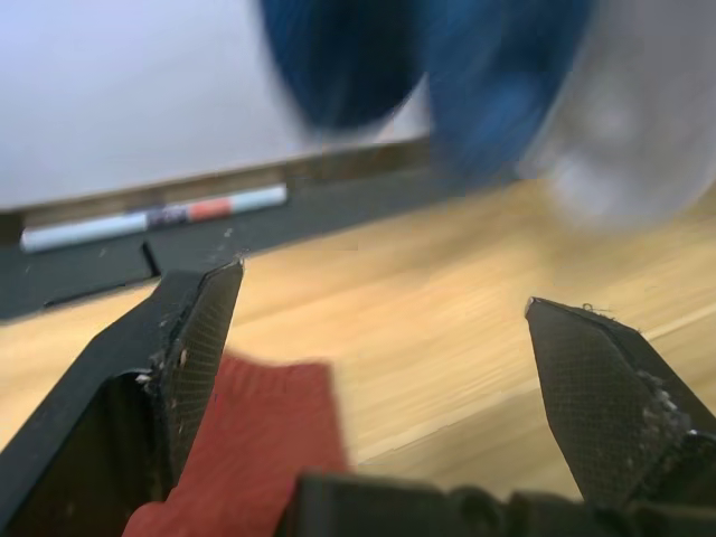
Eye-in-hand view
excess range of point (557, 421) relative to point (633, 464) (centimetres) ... 2
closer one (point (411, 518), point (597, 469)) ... point (411, 518)
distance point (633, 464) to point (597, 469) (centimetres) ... 1
